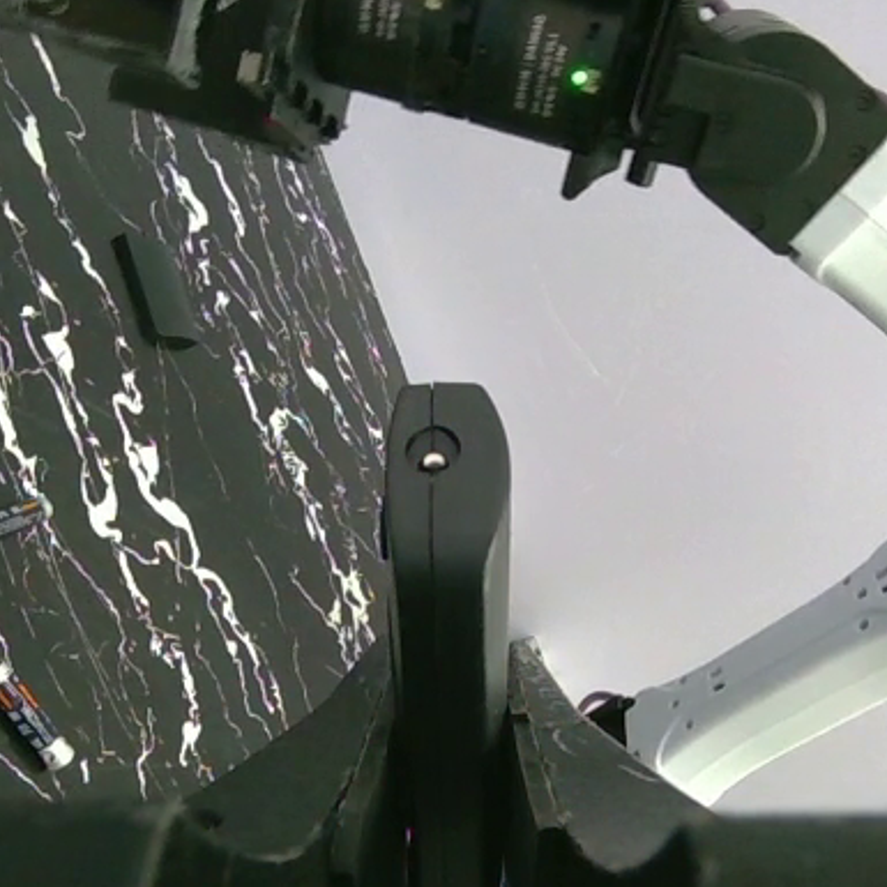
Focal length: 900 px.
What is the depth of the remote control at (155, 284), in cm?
46.5
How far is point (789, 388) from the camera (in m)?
0.774
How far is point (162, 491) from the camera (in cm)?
42.3
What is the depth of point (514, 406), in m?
0.840
